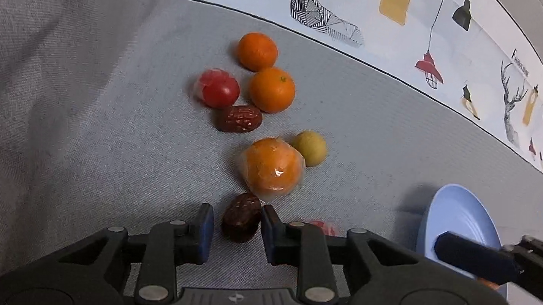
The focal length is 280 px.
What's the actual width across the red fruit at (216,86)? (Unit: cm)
Approximately 3.2 cm.

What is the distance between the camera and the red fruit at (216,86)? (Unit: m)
Approximately 0.201 m.

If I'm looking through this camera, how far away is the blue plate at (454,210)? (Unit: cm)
Approximately 23.8 cm.

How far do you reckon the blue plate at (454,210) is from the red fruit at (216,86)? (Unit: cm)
Approximately 28.2 cm.

